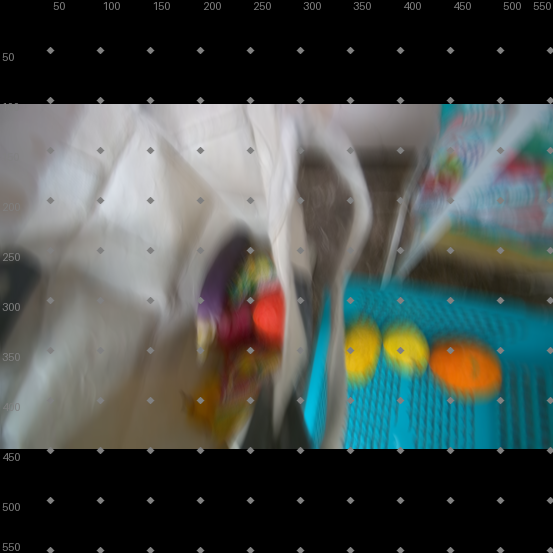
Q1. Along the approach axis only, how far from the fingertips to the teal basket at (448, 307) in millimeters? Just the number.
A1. 118

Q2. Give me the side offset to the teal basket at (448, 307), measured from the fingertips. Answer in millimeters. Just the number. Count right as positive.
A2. 200

